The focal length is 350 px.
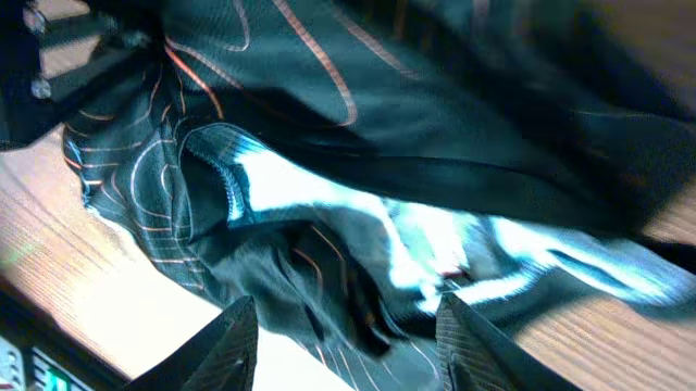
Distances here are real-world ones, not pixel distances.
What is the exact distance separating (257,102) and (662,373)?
20.8 centimetres

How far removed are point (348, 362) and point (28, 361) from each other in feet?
1.104

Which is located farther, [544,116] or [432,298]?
[432,298]

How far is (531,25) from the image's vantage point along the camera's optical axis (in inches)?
4.79

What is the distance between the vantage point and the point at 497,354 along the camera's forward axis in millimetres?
62

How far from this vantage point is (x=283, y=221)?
17.0 cm

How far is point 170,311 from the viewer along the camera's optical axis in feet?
0.829

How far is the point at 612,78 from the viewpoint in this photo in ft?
0.389

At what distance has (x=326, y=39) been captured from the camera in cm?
14.5

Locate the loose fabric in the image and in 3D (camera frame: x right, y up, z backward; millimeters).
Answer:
[327, 218], at (-8, -12, -164)

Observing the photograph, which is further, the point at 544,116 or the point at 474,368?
the point at 544,116

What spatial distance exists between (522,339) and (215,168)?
0.542 feet

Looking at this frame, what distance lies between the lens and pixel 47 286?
306mm

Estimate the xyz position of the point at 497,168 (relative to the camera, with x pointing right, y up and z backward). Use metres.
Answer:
(0.060, 0.010, -0.138)

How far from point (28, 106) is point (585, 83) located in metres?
0.188

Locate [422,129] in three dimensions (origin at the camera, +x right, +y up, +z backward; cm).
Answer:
(3.2, 2.6, -14.4)

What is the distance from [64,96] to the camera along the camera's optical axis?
0.421 ft
